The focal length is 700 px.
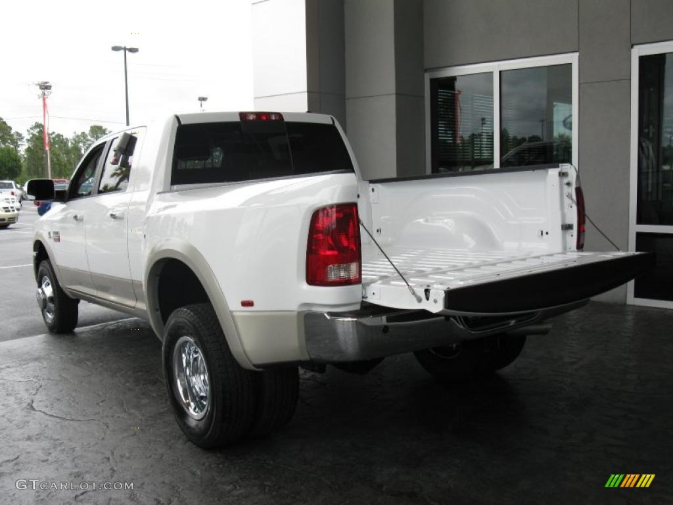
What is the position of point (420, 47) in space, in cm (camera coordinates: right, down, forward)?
(118, -287, 980)

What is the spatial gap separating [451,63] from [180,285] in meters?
6.20

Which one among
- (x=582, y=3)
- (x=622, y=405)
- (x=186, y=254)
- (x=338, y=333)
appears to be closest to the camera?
(x=338, y=333)

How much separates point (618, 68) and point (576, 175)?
446cm

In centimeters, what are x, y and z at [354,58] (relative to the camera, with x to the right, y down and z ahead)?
(26, -279, 1009)

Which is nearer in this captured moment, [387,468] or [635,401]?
[387,468]

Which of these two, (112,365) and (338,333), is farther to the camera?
(112,365)

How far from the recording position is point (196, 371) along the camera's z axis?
407 cm

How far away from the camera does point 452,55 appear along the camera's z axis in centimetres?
946

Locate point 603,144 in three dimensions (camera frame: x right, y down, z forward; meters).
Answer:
(3.05, -1.24, 8.00)

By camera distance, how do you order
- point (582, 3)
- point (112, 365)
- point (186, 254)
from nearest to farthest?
point (186, 254), point (112, 365), point (582, 3)

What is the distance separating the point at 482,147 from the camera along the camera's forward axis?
9320 millimetres

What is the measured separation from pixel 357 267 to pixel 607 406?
91.2 inches

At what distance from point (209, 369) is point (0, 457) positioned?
4.62ft

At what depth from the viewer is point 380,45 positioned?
32.0ft

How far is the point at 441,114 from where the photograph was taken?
9.93m

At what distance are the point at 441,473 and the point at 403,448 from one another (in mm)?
392

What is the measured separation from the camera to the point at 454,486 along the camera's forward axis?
3.45 meters

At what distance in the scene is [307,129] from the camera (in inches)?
206

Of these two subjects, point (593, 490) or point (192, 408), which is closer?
point (593, 490)

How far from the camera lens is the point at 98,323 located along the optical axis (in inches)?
309

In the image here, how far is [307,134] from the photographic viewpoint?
5230 mm

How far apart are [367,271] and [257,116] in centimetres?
166
